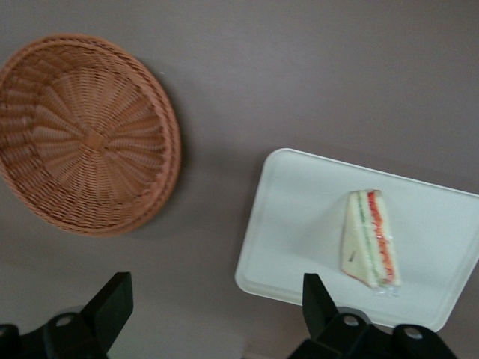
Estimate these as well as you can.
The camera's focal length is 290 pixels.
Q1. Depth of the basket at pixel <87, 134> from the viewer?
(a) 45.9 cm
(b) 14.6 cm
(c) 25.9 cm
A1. (a) 45.9 cm

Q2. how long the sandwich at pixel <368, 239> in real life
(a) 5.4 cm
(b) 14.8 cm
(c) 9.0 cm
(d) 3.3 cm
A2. (b) 14.8 cm

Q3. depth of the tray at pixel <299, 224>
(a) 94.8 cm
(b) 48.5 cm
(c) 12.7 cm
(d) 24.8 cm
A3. (b) 48.5 cm

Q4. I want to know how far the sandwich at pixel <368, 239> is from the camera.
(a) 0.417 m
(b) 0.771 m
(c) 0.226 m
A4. (a) 0.417 m

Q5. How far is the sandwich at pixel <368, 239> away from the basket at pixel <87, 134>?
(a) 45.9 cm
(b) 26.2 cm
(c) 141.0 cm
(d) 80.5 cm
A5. (a) 45.9 cm

